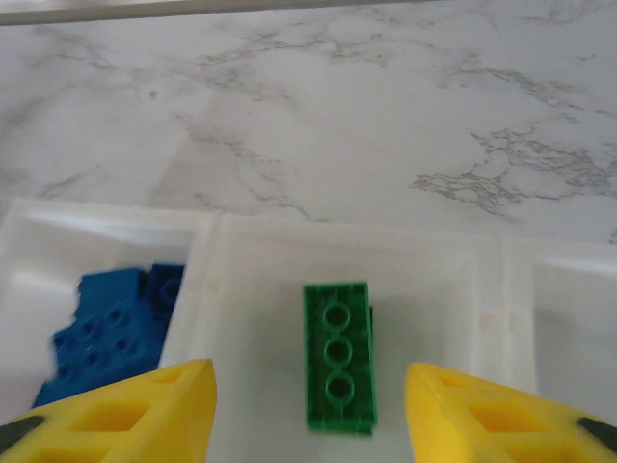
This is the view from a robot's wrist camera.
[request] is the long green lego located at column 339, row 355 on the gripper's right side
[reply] yes
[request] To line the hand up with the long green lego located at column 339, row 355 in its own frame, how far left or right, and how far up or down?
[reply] right 1.3 centimetres and down 5.2 centimetres
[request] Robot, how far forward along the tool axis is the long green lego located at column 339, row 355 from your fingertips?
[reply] about 6.6 centimetres
